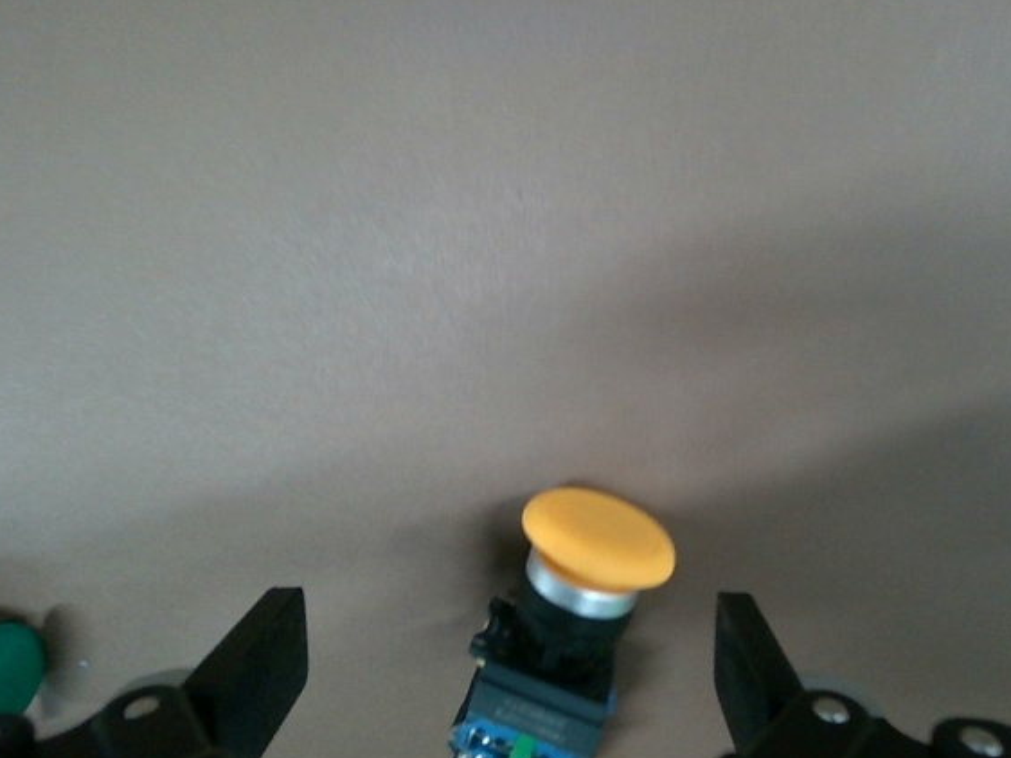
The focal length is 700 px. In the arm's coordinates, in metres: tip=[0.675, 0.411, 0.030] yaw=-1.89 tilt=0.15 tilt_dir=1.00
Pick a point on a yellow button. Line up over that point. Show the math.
Yellow button: at (589, 535)
Spot straight below the gripper: (524, 594)
Gap right in the image ≈ 0.016 m
Gap up in the image ≈ 0.016 m
Image right, in the arm's axes = (cos(yaw), sin(yaw)) = (cos(-1.89), sin(-1.89)) = (-0.314, -0.949)
Image up, in the arm's axes = (-sin(yaw), cos(yaw)) = (0.949, -0.314)
Move = gap right · image right + gap up · image up = 0.016 · (-0.314, -0.949) + 0.016 · (0.949, -0.314) = (0.010, -0.020) m
New position = tip + move = (0.675, 0.411) + (0.010, -0.020) = (0.685, 0.391) m
Length of the move = √(0.010² + (-0.020)²) = 0.022 m
Already lined up (within 0.02 m)? 0.022 ≥ 0.02, so no
